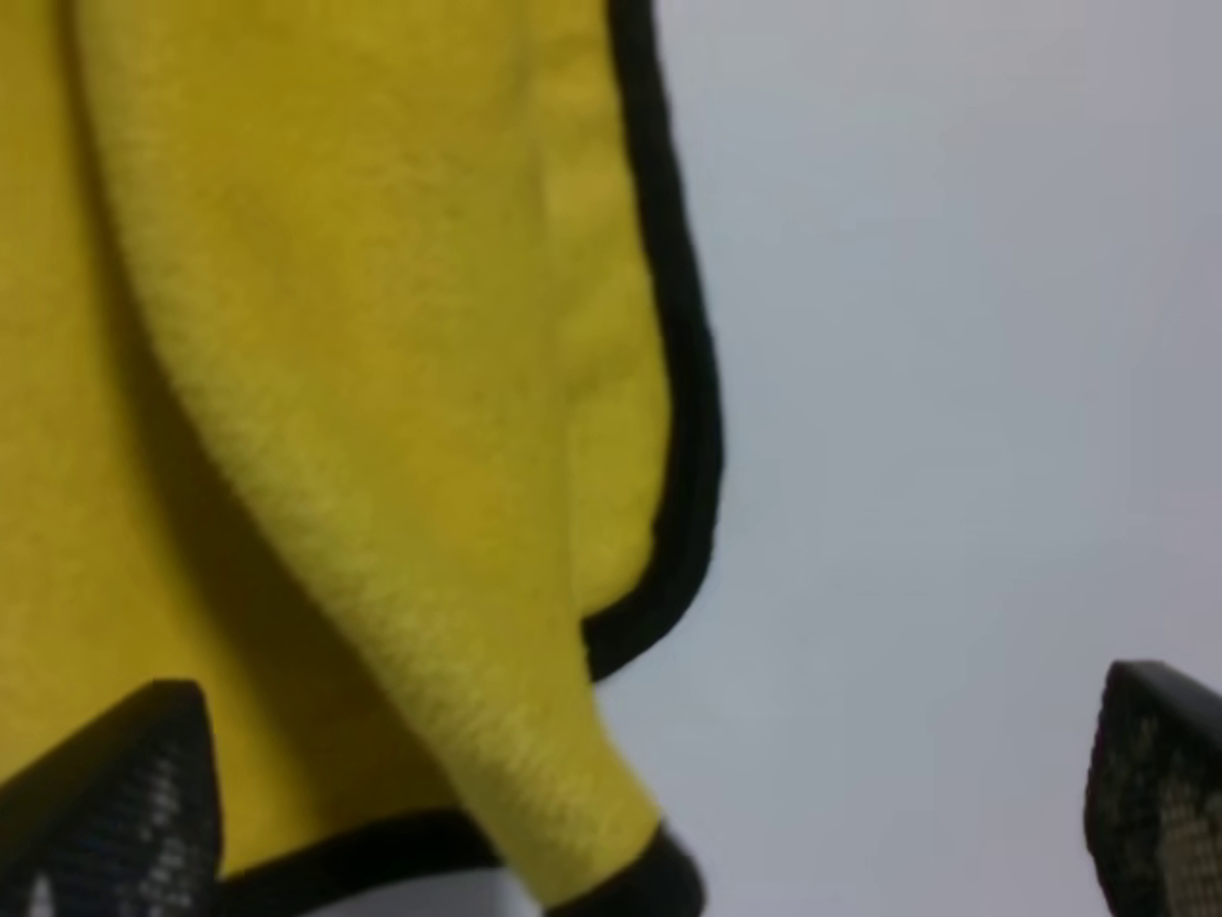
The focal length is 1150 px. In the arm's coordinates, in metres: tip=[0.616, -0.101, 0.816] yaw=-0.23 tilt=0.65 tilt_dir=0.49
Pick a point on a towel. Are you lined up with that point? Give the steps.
Towel: at (363, 430)
Spot straight below the gripper: (613, 746)
Offset right in the picture ≈ -0.021 m
Offset up in the picture ≈ 0.035 m
Picture right, in the arm's axes = (cos(yaw), sin(yaw)) = (cos(-0.23), sin(-0.23)) = (0.974, -0.228)
Picture up, in the arm's axes = (-sin(yaw), cos(yaw)) = (0.228, 0.974)
Move = offset right × picture right + offset up × picture up = -0.021 × (0.974, -0.228) + 0.035 × (0.228, 0.974) = (-0.012, 0.039) m
New position = tip + move = (0.616, -0.101) + (-0.012, 0.039) = (0.604, -0.062) m
Distance to move = √((-0.012)² + 0.039²) = 0.041 m
Lined up (within 0.02 m)? 0.041 ≥ 0.02, so no
